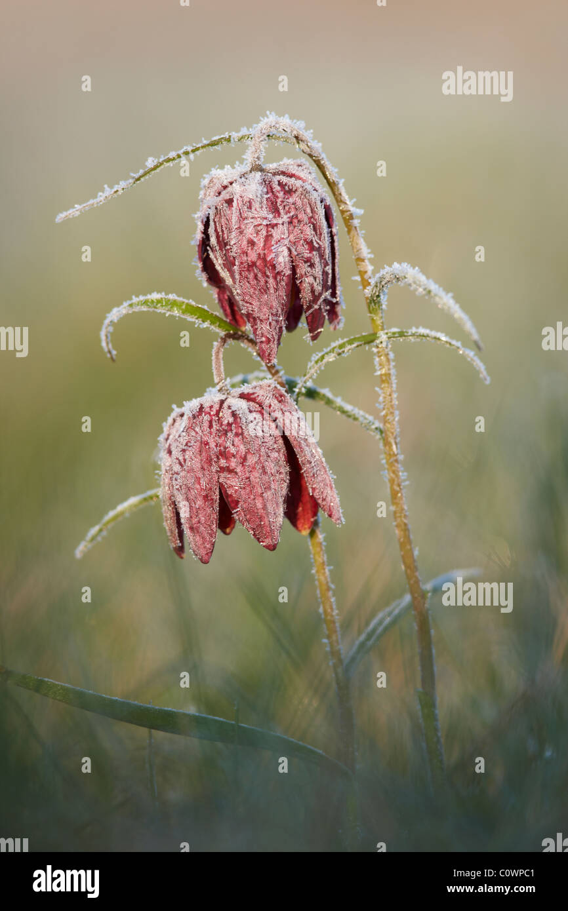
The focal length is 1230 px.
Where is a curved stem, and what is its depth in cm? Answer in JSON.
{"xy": [387, 442], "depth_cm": 24.3}
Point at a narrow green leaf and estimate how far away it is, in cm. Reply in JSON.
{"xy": [151, 172], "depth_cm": 23.6}
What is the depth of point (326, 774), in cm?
24.1
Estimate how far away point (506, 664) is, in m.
0.291
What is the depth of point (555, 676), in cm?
26.1
